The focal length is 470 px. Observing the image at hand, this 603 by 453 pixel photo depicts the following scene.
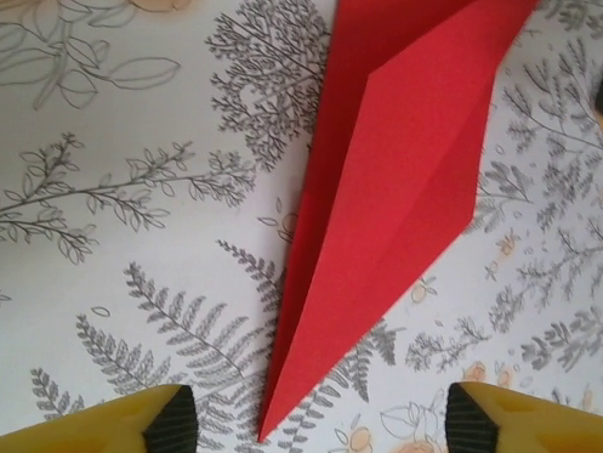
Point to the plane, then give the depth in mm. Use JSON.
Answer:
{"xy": [399, 170], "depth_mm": 170}

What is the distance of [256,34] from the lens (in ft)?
0.51

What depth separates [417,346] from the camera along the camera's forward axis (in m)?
0.21

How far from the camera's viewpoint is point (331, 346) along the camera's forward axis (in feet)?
0.58

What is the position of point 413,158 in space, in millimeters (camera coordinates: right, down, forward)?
(41, -25, 172)

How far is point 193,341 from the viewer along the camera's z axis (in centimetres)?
15.5

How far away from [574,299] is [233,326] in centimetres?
22.2

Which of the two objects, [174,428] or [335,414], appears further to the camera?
[335,414]

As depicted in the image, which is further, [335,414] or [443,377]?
[443,377]

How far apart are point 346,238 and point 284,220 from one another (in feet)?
0.07

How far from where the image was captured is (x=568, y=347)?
0.926 feet

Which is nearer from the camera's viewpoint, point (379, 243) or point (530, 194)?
point (379, 243)

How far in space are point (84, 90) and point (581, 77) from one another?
253 millimetres

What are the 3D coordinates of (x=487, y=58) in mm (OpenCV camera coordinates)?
(70, -63, 176)

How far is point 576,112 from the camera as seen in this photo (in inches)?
10.14

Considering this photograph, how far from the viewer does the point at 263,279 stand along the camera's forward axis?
16.6 centimetres

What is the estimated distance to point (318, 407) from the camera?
0.608 ft

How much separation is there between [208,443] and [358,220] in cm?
9.3
